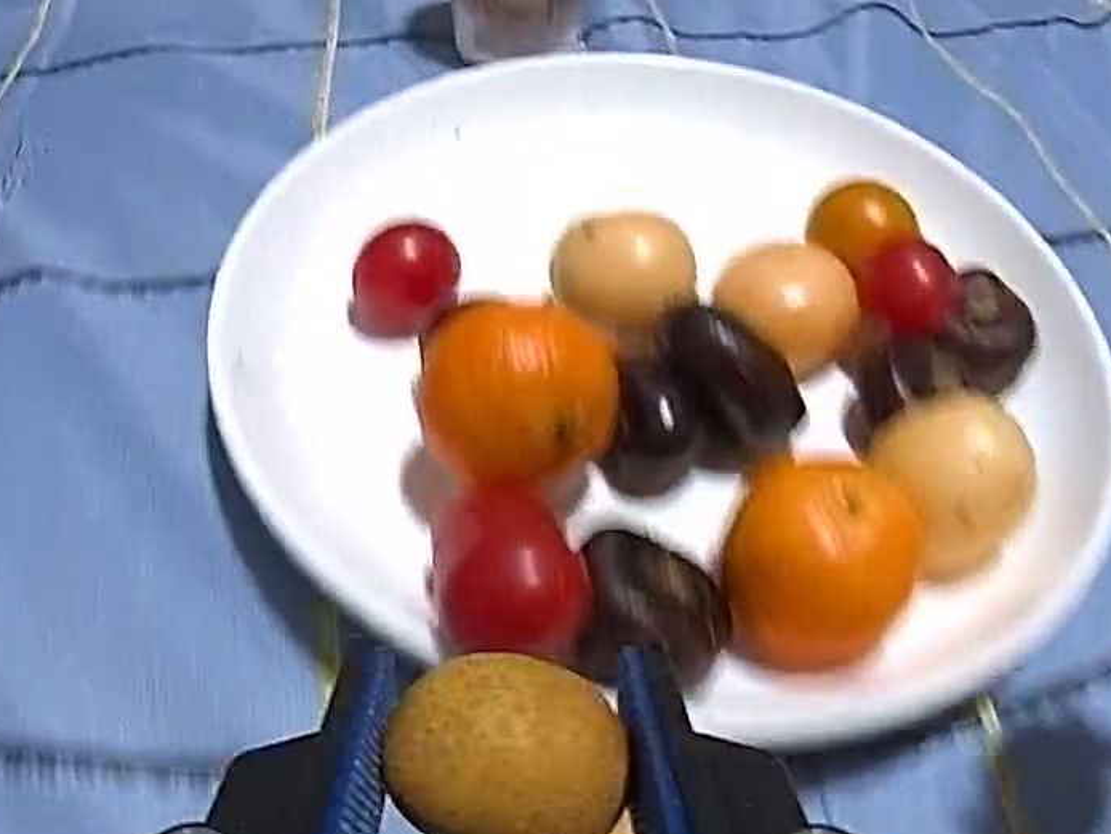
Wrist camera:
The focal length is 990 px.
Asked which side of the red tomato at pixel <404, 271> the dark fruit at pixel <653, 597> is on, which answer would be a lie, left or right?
left
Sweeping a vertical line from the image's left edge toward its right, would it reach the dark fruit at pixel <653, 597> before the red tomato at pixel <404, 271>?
no
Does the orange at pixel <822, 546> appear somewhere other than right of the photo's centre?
no
